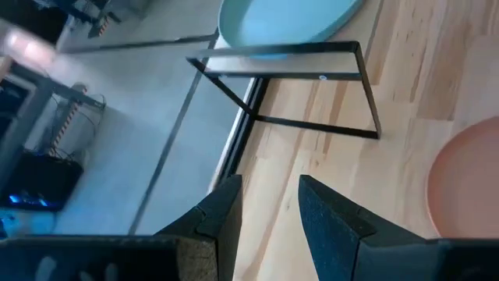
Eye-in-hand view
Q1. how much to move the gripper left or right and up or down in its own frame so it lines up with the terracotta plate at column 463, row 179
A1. Go 22.0 cm to the right and 7.4 cm down.

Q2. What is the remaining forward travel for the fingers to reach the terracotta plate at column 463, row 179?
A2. 14.6 cm from the fingertips.

